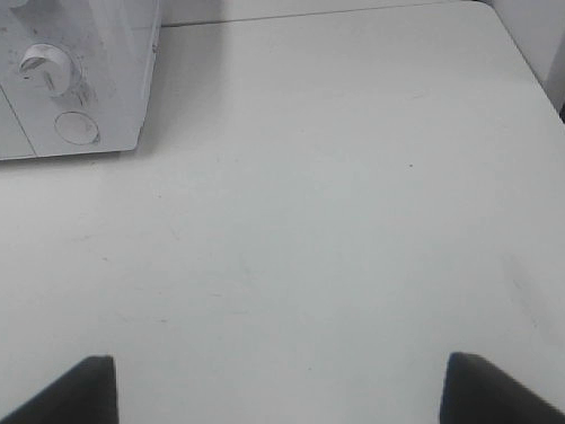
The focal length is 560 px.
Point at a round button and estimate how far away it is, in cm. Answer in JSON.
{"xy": [77, 126], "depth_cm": 49.6}
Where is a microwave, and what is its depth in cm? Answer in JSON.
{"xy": [24, 78], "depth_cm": 43.7}
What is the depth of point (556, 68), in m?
0.565
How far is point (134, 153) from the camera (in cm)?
54.3
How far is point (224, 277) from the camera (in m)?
0.441
